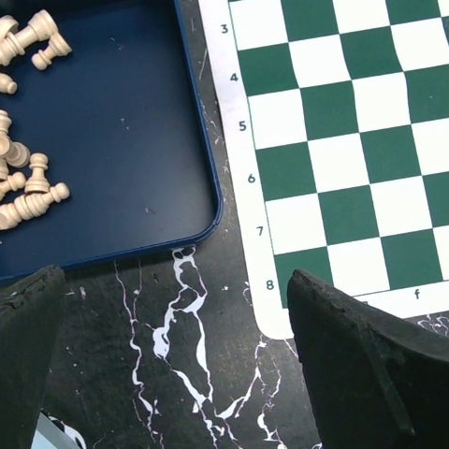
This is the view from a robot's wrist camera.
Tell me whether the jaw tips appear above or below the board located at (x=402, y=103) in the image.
Below.
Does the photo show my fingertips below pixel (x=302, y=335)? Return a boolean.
False.
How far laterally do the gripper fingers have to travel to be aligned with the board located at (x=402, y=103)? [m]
Right 0.157 meters.
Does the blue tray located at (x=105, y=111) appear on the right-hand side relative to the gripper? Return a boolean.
False
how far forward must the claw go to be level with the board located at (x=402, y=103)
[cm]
16.6 centimeters.
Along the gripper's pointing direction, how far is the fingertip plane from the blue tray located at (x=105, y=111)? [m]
0.165 meters.
